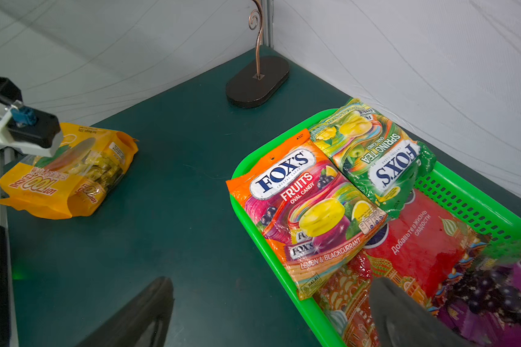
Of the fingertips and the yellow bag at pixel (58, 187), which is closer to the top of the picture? the yellow bag at pixel (58, 187)
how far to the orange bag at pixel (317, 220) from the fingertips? about 15.6 centimeters
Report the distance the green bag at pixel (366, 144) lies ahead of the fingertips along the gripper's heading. about 21.2 centimeters
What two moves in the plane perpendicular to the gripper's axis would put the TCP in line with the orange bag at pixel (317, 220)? 5.8 centimeters to the right, then 6.4 centimeters down
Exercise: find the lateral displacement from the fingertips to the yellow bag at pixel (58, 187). 35.0 centimeters to the left
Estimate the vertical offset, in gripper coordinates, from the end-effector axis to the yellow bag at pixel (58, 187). 8.4 centimeters down
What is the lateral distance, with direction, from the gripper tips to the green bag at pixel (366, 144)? 13.7 centimeters to the right
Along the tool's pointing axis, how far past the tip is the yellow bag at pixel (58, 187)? about 23.2 centimeters
